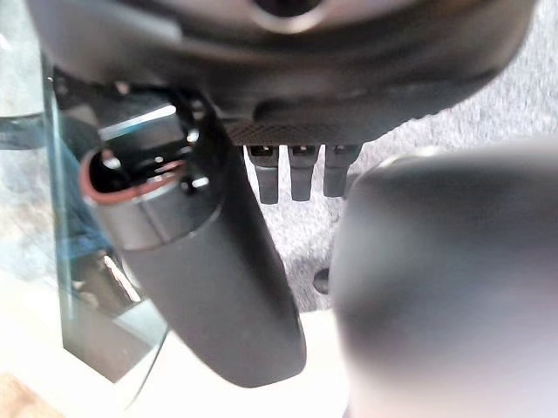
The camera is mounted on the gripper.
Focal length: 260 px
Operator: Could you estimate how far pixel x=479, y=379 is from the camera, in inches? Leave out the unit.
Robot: 3.4
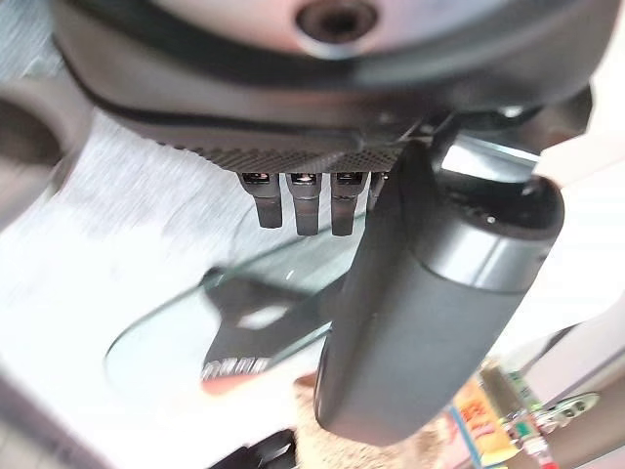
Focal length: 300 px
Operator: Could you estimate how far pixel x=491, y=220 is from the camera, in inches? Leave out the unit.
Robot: 2.1
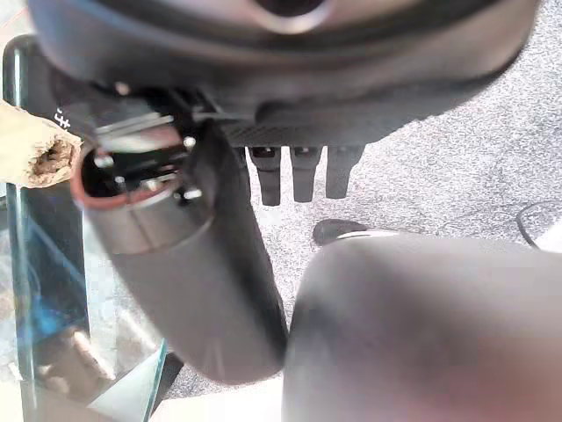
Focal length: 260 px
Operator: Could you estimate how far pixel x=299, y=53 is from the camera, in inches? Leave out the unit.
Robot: 1.8
